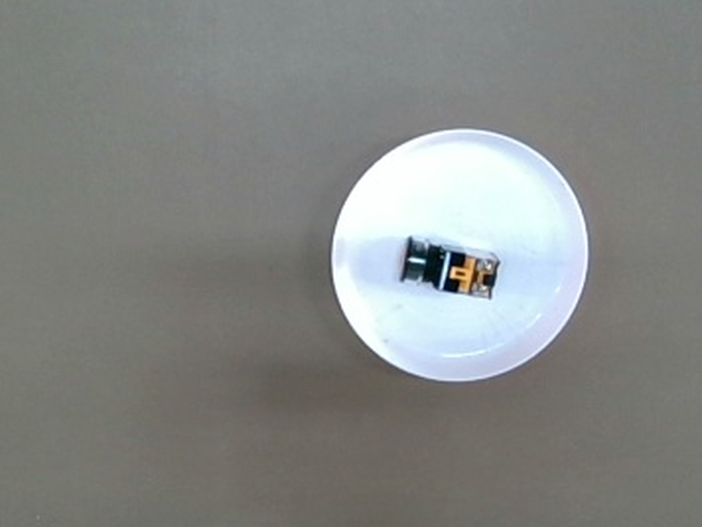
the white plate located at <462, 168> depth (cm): 55.9
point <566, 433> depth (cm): 60.0
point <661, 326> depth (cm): 58.5
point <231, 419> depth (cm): 59.7
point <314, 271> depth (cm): 57.5
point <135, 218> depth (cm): 56.7
